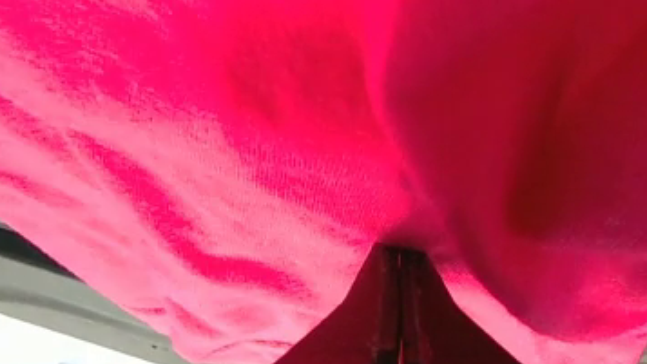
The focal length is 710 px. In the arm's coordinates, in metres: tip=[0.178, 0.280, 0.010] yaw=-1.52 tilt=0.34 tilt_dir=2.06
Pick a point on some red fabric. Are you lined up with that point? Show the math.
Red fabric: pixel (238, 6)
Spot straight below the gripper: (399, 259)
Offset right in the image: about -0.019 m
Offset up in the image: about 0.071 m
Image right, in the arm's axes = (cos(yaw), sin(yaw)) = (cos(-1.52), sin(-1.52)) = (0.051, -0.999)
Image up, in the arm's axes = (-sin(yaw), cos(yaw)) = (0.999, 0.051)
Move = offset right * image right + offset up * image up = -0.019 * (0.051, -0.999) + 0.071 * (0.999, 0.051) = (0.070, 0.023) m
Target = tip + move = (0.178, 0.280) + (0.070, 0.023) = (0.248, 0.303) m
Length of the move = sqrt(0.070^2 + 0.023^2) = 0.074 m
Lined up (within 0.02 m)? 0.074 >= 0.02, so no
